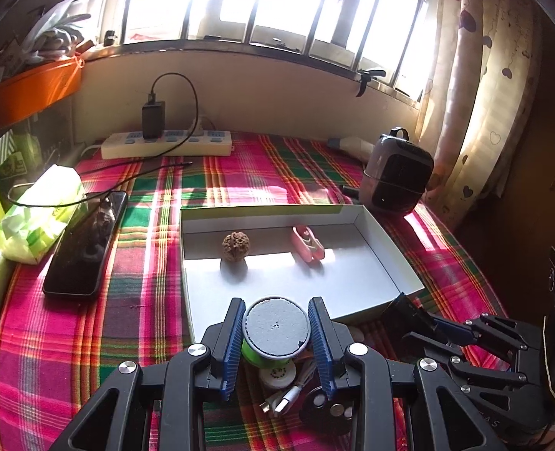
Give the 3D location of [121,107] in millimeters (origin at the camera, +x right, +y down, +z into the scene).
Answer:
(-338, -267, 388)

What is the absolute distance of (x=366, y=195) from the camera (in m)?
0.36

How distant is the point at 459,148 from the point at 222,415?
0.66 m

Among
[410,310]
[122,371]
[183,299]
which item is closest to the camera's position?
[122,371]

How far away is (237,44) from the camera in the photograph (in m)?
0.39

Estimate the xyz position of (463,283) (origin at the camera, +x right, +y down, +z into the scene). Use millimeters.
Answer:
(317, 91, 302)

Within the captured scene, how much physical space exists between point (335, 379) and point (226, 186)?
1.023 ft

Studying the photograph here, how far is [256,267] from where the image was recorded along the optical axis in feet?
0.79

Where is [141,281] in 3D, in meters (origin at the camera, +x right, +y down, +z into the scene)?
(-0.131, 0.051, 0.197)

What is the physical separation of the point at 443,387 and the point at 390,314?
4.75 inches

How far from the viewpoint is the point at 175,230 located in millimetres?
253

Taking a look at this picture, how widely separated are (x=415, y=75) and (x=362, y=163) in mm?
380

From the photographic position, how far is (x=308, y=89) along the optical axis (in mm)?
500

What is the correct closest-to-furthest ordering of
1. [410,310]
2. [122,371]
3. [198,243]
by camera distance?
[122,371]
[410,310]
[198,243]

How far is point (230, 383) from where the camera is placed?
0.229 ft

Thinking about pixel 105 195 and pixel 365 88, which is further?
pixel 365 88

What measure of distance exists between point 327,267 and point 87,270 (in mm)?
260

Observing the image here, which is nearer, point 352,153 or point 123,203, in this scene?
point 123,203

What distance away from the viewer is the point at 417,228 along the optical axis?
38.9 cm

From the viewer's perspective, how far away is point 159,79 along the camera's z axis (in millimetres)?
387

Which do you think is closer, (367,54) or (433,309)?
(433,309)

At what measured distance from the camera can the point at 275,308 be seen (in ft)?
0.36

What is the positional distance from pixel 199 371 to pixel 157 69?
538 millimetres
